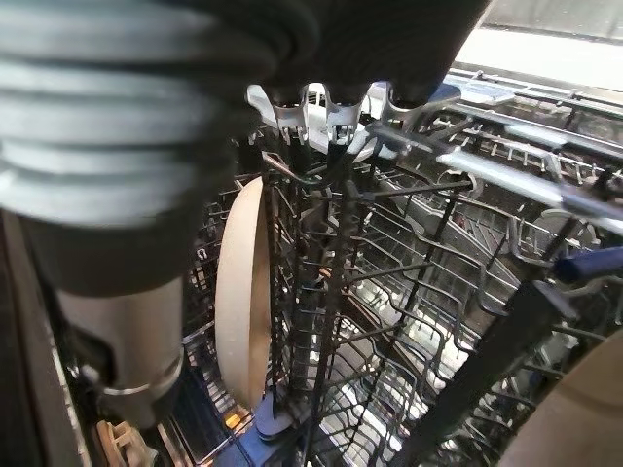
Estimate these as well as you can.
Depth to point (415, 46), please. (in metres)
0.069 metres
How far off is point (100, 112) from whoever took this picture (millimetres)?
46 millimetres
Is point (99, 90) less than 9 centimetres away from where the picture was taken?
Yes
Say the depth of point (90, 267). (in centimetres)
6.1 centimetres
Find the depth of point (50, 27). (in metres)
0.038 metres
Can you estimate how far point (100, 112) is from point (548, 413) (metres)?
0.204 metres
